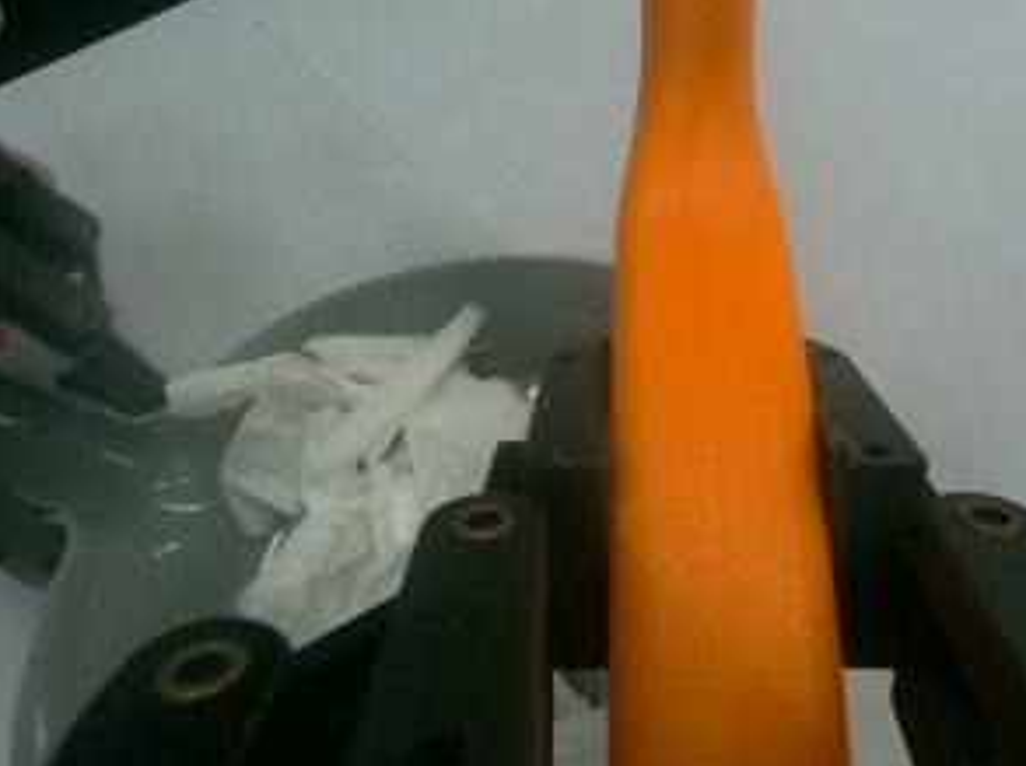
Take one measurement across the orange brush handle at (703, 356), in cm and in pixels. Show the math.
True size ~ 2.3 cm
Edges: (614, 356), (803, 356)
Apparent size = 803 - 614 = 189 px
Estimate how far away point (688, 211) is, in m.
0.107
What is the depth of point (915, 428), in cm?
19.4
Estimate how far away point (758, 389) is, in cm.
8.8
